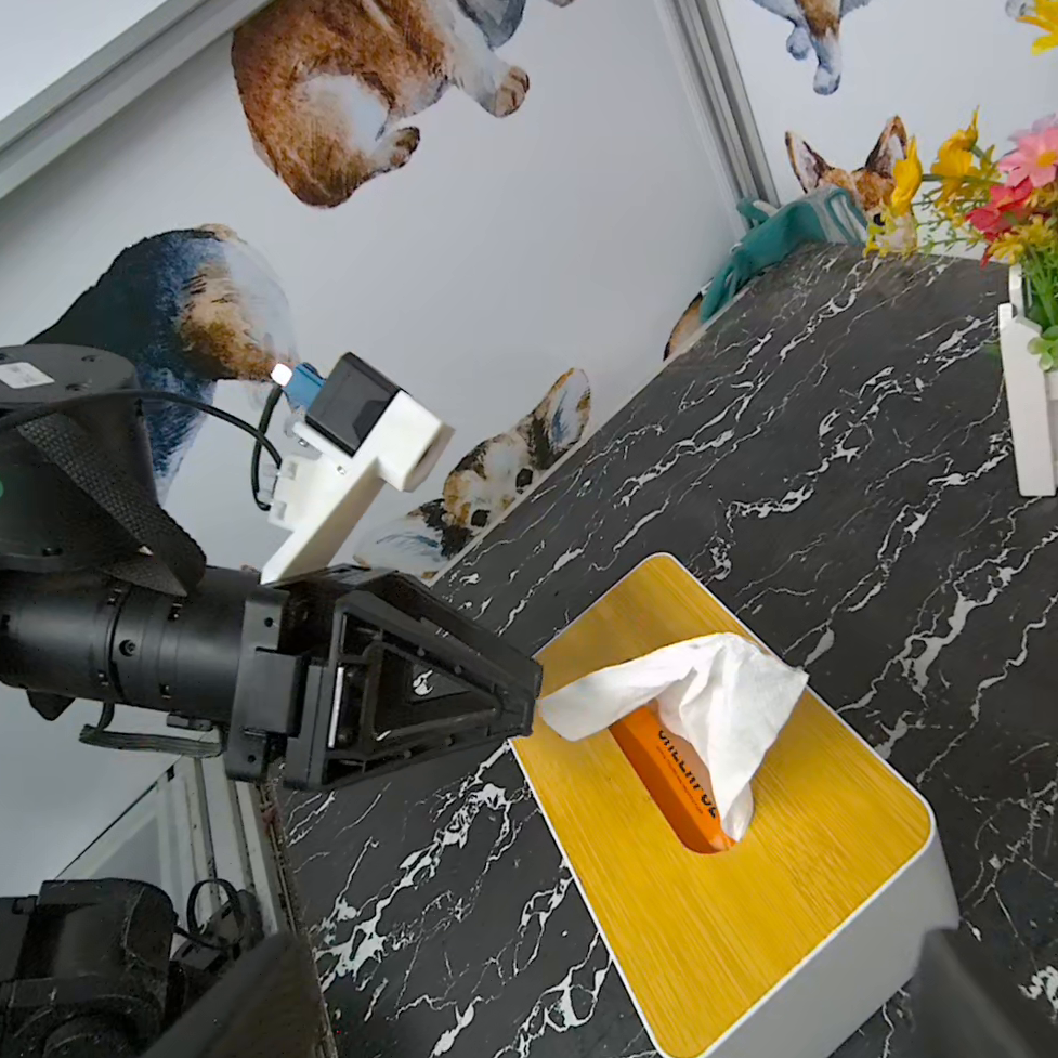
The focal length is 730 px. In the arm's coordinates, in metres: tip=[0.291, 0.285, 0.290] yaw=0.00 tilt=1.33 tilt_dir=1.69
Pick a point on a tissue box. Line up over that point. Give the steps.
Tissue box: at (779, 905)
Going straight down, the gripper lands: below the picture
Offset right in the picture ≈ -0.020 m
Offset up in the picture ≈ 0.082 m
Picture right, in the arm's axes = (cos(yaw), sin(yaw)) = (cos(0.00), sin(0.00)) = (1.000, 0.000)
Picture up, in the arm's axes = (-sin(yaw), cos(yaw)) = (0.000, 1.000)
Move = offset right × picture right + offset up × picture up = -0.020 × (1.000, 0.000) + 0.082 × (0.000, 1.000) = (-0.020, 0.082) m
Goal = tip + move = (0.291, 0.285) + (-0.020, 0.082) = (0.271, 0.367) m
Distance to move = √((-0.020)² + 0.082²) = 0.084 m
Lined up before the move (within 0.02 m)? 0.084 ≥ 0.02, so no
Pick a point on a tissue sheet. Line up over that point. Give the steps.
Tissue sheet: at (688, 691)
Going straight down, the gripper lands: below the picture
Offset right in the picture ≈ -0.034 m
Offset up in the picture ≈ 0.147 m
Picture right, in the arm's axes = (cos(yaw), sin(yaw)) = (cos(0.00), sin(0.00)) = (1.000, 0.000)
Picture up, in the arm's axes = (-sin(yaw), cos(yaw)) = (0.000, 1.000)
Move = offset right × picture right + offset up × picture up = -0.034 × (1.000, 0.000) + 0.147 × (0.000, 1.000) = (-0.034, 0.147) m
Goal = tip + move = (0.291, 0.285) + (-0.034, 0.147) = (0.257, 0.432) m
Distance to move = √((-0.034)² + 0.147²) = 0.151 m
Lined up before the move (within 0.02 m)? 0.151 ≥ 0.02, so no
